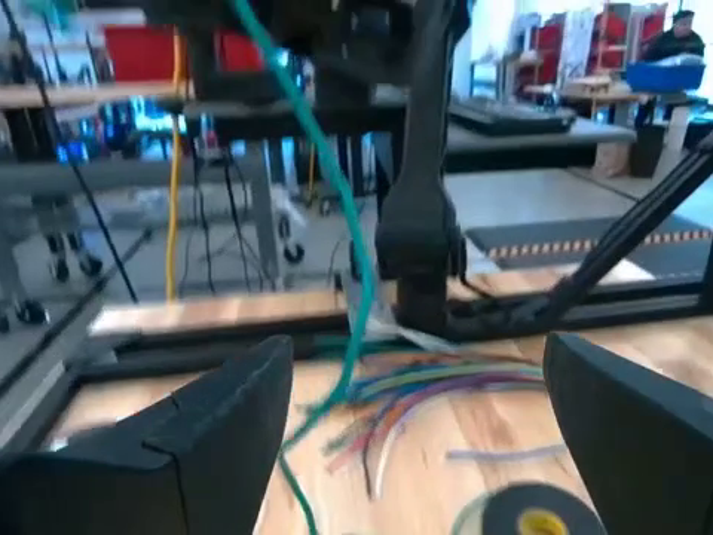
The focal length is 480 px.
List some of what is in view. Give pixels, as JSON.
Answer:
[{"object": "green strand", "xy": [346, 204]}]

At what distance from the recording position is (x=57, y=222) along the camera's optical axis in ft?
7.532

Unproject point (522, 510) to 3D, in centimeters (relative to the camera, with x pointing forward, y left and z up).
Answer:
(30.8, -10.9, -16.0)

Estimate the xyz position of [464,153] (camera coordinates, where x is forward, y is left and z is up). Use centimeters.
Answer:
(82.4, -18.7, 19.6)

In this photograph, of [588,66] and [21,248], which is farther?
[588,66]

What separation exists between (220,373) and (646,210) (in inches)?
21.39

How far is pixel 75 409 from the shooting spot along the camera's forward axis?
0.465 m

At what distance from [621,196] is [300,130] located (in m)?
3.264

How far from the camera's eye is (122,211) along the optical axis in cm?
235.9

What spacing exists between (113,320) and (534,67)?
453.2 centimetres

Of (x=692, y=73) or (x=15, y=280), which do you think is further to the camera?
(x=692, y=73)

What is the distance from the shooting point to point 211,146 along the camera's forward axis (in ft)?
2.839

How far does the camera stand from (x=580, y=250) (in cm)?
253.5

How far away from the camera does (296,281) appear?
240.7cm

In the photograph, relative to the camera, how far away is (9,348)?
2030 mm

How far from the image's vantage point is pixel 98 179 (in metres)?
1.957

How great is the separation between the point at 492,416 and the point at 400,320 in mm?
149

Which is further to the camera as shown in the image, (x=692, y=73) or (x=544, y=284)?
(x=692, y=73)
